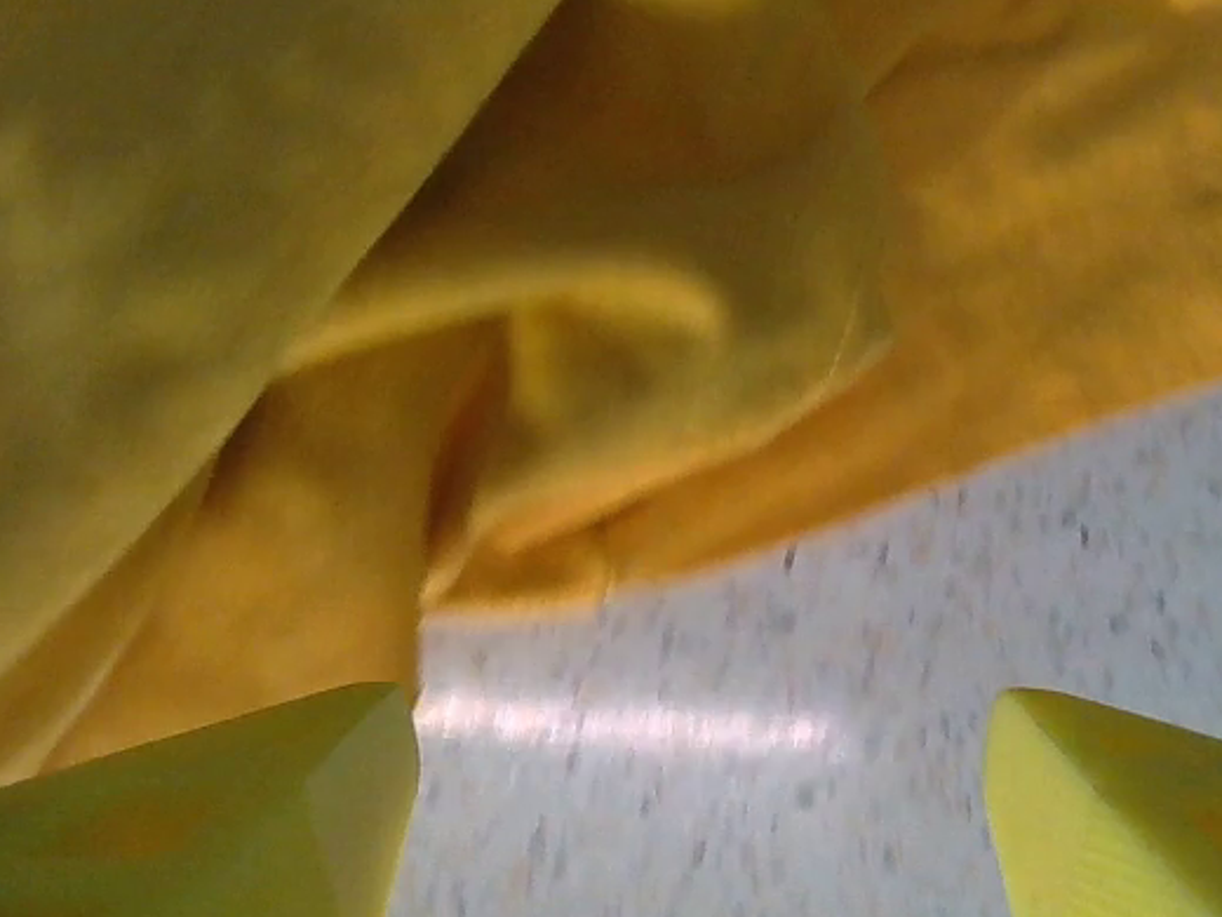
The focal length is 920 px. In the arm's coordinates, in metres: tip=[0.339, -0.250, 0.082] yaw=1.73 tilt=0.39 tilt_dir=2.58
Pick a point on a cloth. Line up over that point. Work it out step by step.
Cloth: at (454, 222)
Going straight down, the gripper lands at: (606, 549)
Offset right in the image ≈ -0.021 m
Offset up in the image ≈ 0.052 m
Image right, in the arm's axes = (cos(yaw), sin(yaw)) = (cos(1.73), sin(1.73)) = (-0.159, 0.987)
Image up, in the arm's axes = (-sin(yaw), cos(yaw)) = (-0.987, -0.159)
Move = offset right × image right + offset up × image up = -0.021 × (-0.159, 0.987) + 0.052 × (-0.987, -0.159) = (-0.048, -0.029) m
Goal = tip + move = (0.339, -0.250) + (-0.048, -0.029) = (0.291, -0.279) m
Distance to move = √((-0.048)² + (-0.029)²) = 0.056 m
Lined up before moving (within 0.02 m)? 0.056 ≥ 0.02, so no
